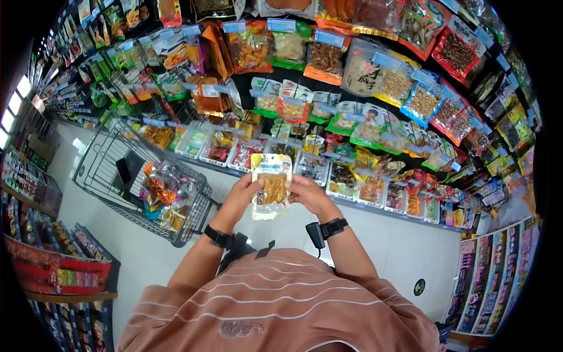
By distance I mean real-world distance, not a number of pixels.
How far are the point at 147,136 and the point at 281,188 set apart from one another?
154.1 cm

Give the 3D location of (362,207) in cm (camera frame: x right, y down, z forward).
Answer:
(70.6, 25.7, 125.2)

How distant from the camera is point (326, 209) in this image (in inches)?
16.39

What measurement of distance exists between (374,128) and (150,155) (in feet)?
4.587

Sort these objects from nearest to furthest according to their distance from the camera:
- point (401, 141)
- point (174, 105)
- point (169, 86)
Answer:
point (401, 141), point (169, 86), point (174, 105)

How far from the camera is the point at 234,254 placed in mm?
405

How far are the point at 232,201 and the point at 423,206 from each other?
5.227ft

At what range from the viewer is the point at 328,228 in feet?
1.341

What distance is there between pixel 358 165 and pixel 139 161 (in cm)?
138.4

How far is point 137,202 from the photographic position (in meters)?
0.928

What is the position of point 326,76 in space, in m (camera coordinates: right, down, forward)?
(0.228, -0.406, 0.645)

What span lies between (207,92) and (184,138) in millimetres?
667

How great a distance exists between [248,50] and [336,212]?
2.149 feet

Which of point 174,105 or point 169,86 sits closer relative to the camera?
point 169,86

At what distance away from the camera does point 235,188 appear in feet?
1.437

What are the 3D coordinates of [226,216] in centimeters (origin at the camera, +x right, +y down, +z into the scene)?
(-10.1, 9.7, 39.4)

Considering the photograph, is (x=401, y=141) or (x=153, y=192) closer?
(x=401, y=141)

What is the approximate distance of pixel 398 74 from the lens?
1.614 ft

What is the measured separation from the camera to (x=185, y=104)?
3.746 feet

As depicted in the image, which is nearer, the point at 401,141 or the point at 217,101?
the point at 401,141

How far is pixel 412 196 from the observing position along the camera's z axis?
123.2cm

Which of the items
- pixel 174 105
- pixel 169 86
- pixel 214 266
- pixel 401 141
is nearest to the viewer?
pixel 214 266

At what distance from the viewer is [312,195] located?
438 millimetres
